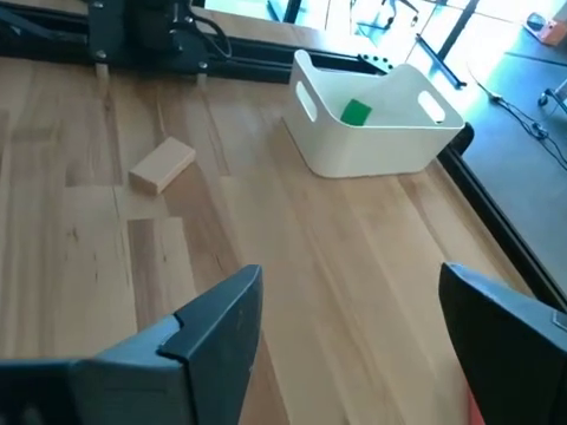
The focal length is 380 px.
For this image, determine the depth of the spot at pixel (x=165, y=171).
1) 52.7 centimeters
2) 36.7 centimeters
2
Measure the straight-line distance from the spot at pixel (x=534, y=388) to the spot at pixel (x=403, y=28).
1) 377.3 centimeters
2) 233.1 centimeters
1
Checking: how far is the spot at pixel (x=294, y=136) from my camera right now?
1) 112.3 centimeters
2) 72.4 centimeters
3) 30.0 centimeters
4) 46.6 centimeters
4
